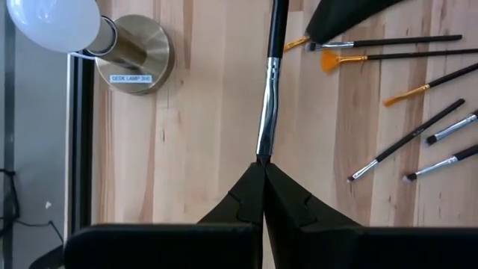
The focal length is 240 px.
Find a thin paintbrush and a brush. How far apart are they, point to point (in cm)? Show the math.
Thin paintbrush: pixel (464, 71), depth ≈ 24.5 cm
Brush: pixel (417, 131), depth ≈ 25.5 cm
Gap in the image plane ≈ 7.4 cm
Depth gap = 25.5 - 24.5 = 1.0 cm
Straight-line distance = sqrt(gap in the image plane^2 + depth gap^2) = sqrt(7.4^2 + 1.0^2) = 7.5 cm
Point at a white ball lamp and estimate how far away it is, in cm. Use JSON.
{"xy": [63, 25], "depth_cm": 18.0}
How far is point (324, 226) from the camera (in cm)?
5.7
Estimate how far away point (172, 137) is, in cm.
31.1
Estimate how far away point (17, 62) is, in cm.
137.1
